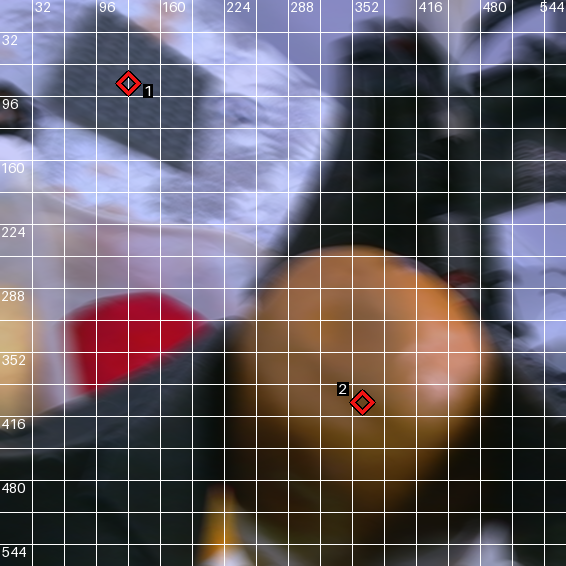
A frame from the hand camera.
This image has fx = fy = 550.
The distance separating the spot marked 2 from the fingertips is 2 inches.
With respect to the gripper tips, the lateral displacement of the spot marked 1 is 8 inches left.
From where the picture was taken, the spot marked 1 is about 19 inches away.
